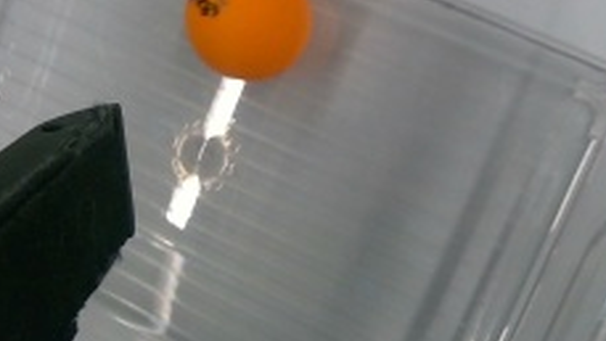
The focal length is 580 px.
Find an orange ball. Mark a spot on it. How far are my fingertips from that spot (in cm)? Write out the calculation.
Where the fingertips would meet: pixel (408, 125), depth ≈ 11.4 cm
Orange ball: pixel (247, 17), depth ≈ 17.1 cm
Ahead = object depth - fingertip depth = 17.1 - 11.4 = 5.7 cm
Right of the fingertips ≈ -4.3 cm
Down from the fingertips ≈ -2.8 cm
Straight-line distance = √(ahead² + right² + down²) = √(5.7² + (-4.3)² + (-2.8)²) = 7.7 cm
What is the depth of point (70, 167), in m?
0.07
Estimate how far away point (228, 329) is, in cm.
22.4
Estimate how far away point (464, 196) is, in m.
0.20
